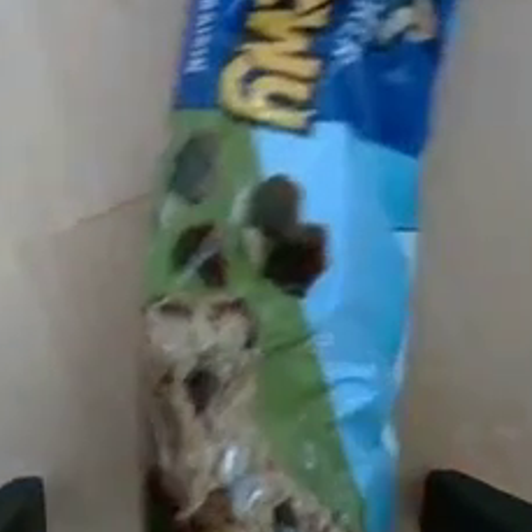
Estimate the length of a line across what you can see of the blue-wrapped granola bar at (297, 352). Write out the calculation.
True size ≈ 3.0 cm
Opposite edges: (146, 340), (405, 361)
Size in the image = √((405 − 146)² + (361 − 340)²) = 260 px
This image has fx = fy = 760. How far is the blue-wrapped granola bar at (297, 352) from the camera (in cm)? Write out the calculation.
Distance from the camera = focal length × true size / size in the image = 760 × 3.0 / 260 = 8.8 cm
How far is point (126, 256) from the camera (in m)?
0.113
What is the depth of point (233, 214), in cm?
8.5
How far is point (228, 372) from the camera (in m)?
0.085
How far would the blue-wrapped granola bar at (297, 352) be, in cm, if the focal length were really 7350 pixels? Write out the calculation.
Distance from the camera = focal length × true size / size in the image = 7350 × 3.0 / 260 = 84.8 cm
